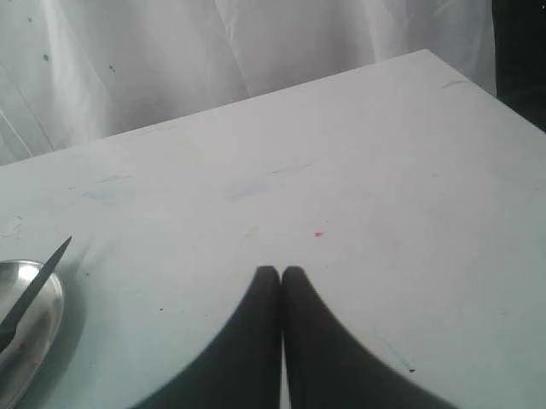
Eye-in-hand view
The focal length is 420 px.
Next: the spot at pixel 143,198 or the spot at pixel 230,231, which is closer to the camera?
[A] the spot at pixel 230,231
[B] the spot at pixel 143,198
[A] the spot at pixel 230,231
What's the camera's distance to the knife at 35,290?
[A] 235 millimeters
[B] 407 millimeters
[B] 407 millimeters
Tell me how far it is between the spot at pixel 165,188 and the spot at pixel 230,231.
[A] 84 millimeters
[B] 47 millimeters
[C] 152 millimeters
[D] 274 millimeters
[C] 152 millimeters
